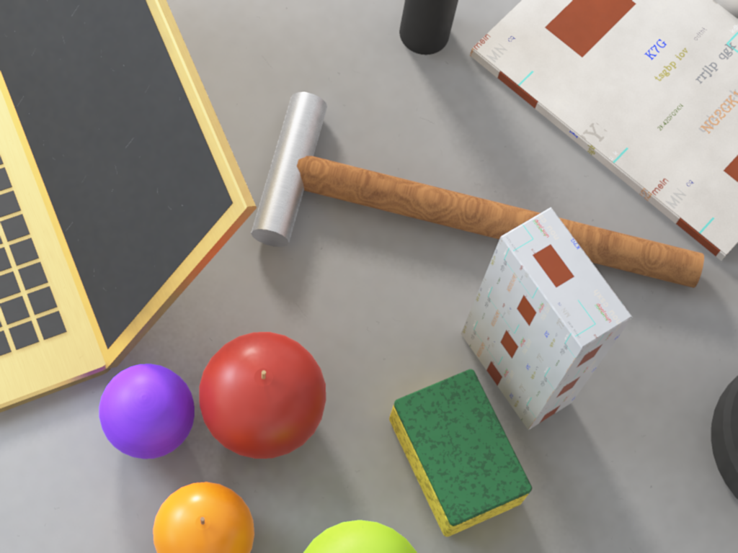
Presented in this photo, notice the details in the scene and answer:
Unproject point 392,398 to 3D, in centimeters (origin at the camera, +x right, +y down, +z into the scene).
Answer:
(1.6, 8.2, 99.4)

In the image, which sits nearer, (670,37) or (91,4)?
(91,4)

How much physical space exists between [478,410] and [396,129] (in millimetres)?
231

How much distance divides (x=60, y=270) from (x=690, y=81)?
1.569ft

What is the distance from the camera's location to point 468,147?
1.069 meters

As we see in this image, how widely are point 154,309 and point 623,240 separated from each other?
33.1 cm

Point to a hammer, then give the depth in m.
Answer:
[430, 204], 1.023 m

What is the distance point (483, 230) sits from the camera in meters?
1.027

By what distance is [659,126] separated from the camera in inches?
42.39

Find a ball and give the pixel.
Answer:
(146, 411)

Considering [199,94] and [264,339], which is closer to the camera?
[199,94]

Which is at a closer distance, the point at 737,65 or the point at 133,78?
the point at 133,78

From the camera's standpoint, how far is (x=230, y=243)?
1.027 metres

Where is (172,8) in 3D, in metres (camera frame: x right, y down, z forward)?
(-0.146, -0.199, 1.093)

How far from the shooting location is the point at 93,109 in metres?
0.946

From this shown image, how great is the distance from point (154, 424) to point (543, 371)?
9.58 inches

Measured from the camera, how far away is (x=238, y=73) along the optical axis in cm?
107.7

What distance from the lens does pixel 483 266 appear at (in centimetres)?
103.5

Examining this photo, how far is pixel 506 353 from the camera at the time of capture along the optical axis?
0.953 meters
